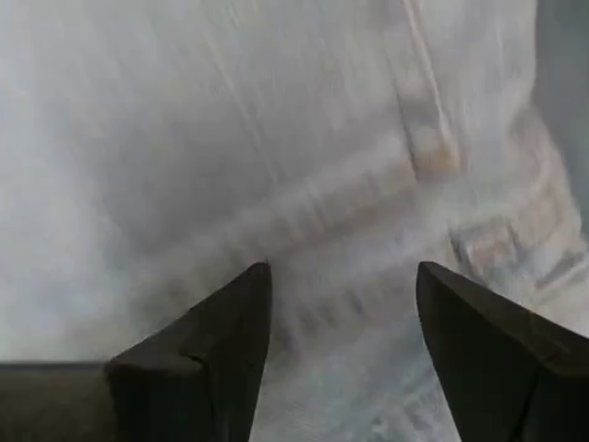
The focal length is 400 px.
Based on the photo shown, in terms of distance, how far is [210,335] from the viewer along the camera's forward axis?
6.7cm

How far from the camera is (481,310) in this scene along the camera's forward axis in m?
0.077

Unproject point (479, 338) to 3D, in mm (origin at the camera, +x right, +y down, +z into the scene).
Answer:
(35, 22, 74)

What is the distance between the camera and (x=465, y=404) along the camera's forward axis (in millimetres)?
80

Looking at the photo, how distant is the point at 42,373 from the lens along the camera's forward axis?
36 mm

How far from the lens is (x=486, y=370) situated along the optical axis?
7.2cm

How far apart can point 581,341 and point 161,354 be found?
0.225 feet

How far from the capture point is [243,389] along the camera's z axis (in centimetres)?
8.1

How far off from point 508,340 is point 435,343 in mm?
28

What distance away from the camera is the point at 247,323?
0.081 meters

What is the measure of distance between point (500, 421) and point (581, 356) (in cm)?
1.8

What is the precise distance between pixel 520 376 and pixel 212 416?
0.049 m

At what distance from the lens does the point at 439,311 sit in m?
0.090

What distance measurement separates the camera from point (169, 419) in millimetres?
47

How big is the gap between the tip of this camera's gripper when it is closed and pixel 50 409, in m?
0.081

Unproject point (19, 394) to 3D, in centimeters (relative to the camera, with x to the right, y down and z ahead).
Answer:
(-2.4, 1.5, 3.5)

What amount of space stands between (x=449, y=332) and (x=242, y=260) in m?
0.077

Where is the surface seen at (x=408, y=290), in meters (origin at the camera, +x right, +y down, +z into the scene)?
(0.042, 0.026, 0.148)

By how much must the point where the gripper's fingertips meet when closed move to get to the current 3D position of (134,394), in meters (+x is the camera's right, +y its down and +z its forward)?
(-0.029, -0.002, -0.070)
